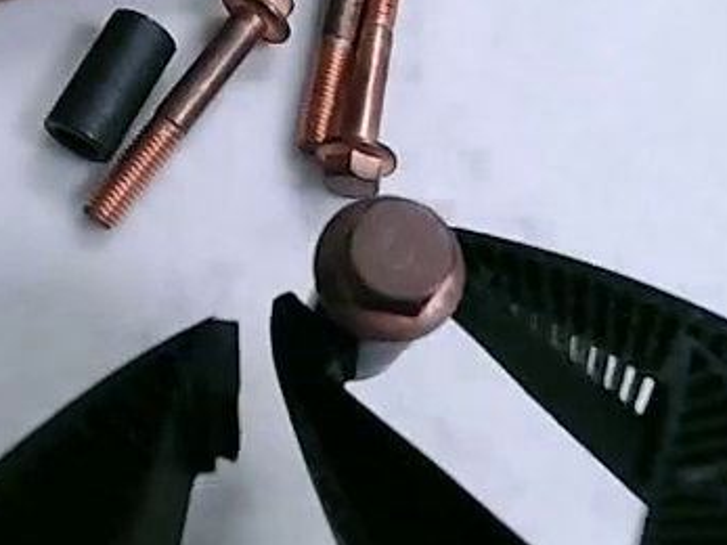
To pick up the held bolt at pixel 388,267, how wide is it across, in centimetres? Roughly 2.0 centimetres.
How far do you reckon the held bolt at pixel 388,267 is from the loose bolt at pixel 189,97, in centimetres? Roughly 11.8 centimetres.
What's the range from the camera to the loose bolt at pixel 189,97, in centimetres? Roughly 22.9 centimetres.
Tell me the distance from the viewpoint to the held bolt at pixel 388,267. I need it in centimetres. Roughly 12.2 centimetres.
